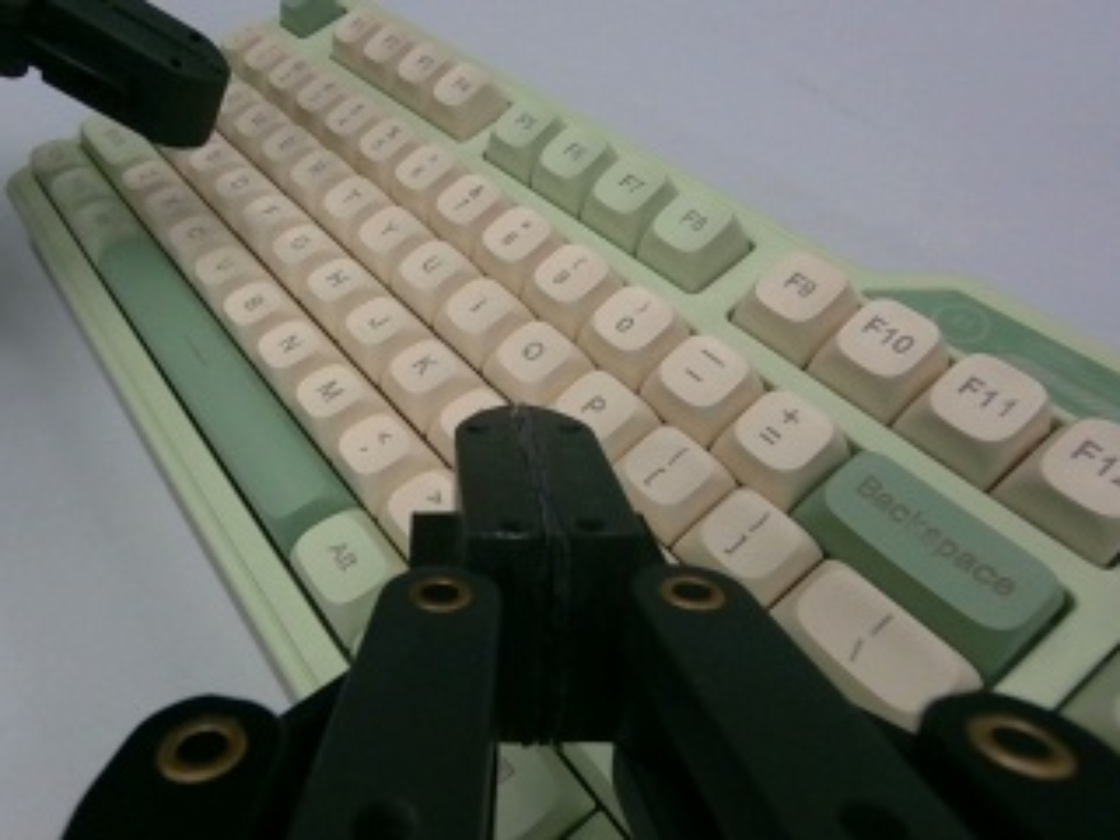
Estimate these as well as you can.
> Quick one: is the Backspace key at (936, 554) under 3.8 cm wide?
Yes.
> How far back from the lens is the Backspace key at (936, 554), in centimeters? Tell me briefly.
Roughly 11.7 cm from the viewpoint.
